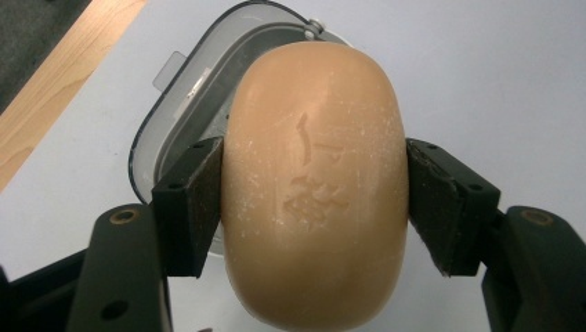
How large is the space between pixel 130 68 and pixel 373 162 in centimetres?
20.3

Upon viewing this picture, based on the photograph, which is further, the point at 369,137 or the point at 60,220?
the point at 60,220

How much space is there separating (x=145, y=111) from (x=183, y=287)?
0.398ft

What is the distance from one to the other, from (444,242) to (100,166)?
217mm

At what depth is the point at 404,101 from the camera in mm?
190

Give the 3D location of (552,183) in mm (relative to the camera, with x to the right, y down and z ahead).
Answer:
(152, 10, 175)

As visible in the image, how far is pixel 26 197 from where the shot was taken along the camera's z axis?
0.211 m

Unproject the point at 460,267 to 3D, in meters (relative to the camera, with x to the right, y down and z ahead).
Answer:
(0.044, 0.026, 0.078)

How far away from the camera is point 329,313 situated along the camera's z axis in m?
0.083

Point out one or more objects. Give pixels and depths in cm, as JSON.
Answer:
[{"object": "soap dish", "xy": [166, 116], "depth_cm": 16.1}]

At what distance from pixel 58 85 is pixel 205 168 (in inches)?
9.49

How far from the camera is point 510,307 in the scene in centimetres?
6.5

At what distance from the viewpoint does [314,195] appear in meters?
0.081

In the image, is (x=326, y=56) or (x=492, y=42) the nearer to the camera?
(x=326, y=56)

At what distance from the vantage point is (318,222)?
0.080 metres

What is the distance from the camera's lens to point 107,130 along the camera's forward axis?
21.1cm

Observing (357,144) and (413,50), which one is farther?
(413,50)

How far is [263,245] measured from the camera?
0.082 m
